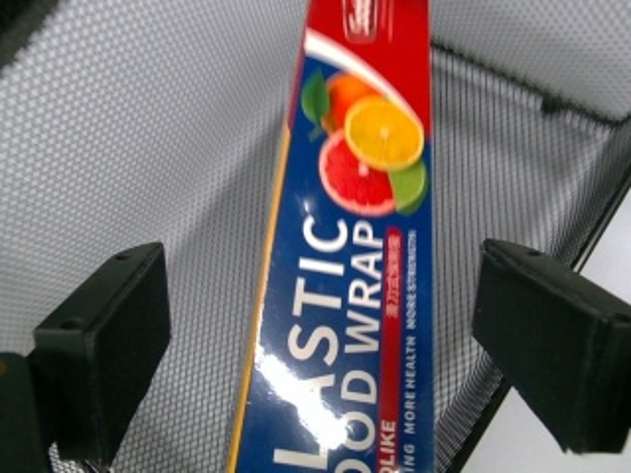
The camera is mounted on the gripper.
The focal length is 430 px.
Next: the plastic-wrap box located at 342,296 or point 549,343, which is closer to the camera? -> point 549,343
What's the z-distance of point 208,428 from the camera? Answer in centimetres. Leave out the unit. -> 21.8
point 342,330 vs point 225,203, which is further away -> point 225,203
Estimate how far from the lens point 75,389 is. Answer in centimetres. Leave out the unit. -> 6.2
Checking: how far is point 251,219 from my camera right now? Answer in centimetres. Leave out the unit. -> 24.6
